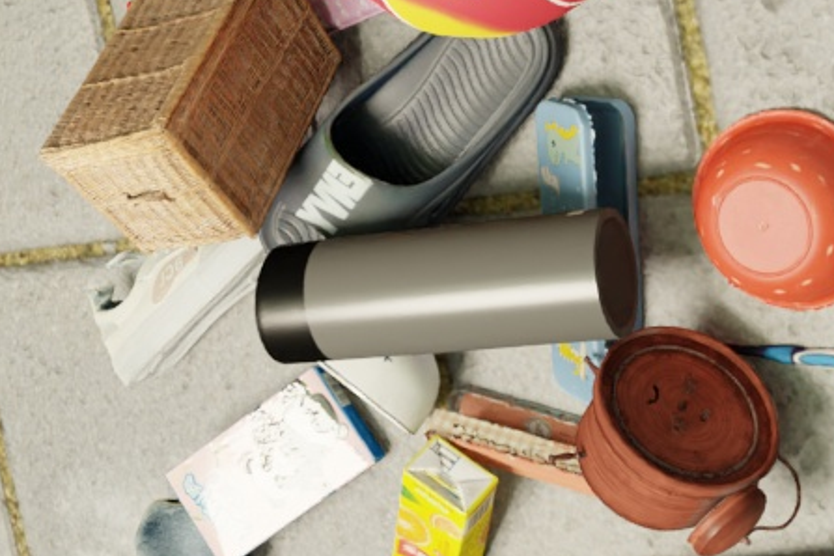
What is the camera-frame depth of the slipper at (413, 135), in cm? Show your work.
Opposite edges: (263, 243), (564, 26)
Actual size across the line of sight ≈ 25.0 cm
Apparent size = √((564 − 263)² + (243 − 26)²) = 371 px
Focal length ≈ 1710 px
Distance = focal length × actual size / apparent size = 1710 × 25.0 / 371 = 115.2 cm
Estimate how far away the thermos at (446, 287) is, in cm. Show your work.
Opposite edges: (255, 303), (639, 272)
Actual size across the line of sight ≈ 25.0 cm
Apparent size = √((639 − 255)² + (303 − 272)²) = 385 px
Distance = focal length × actual size / apparent size = 1710 × 25.0 / 385 = 111.0 cm
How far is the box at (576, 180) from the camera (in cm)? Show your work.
Opposite edges: (568, 96), (590, 400)
Actual size across the line of sight ≈ 20.3 cm
Apparent size = √((590 − 568)² + (400 − 96)²) = 305 px
Distance = focal length × actual size / apparent size = 1710 × 20.3 / 305 = 113.8 cm
